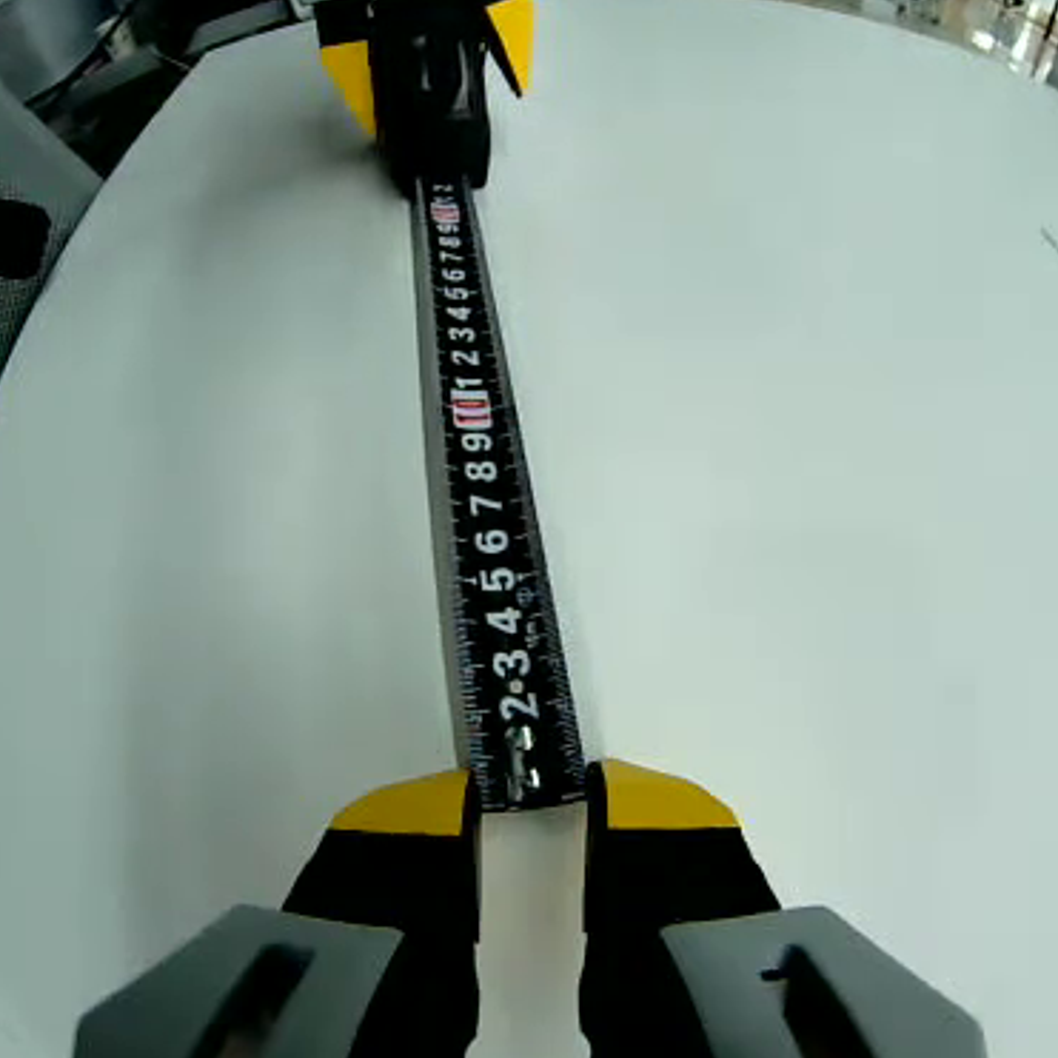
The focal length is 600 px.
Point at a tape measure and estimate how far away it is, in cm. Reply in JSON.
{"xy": [506, 651], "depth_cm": 12.9}
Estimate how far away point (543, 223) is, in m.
0.22
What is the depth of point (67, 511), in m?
0.16
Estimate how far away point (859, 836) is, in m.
0.11
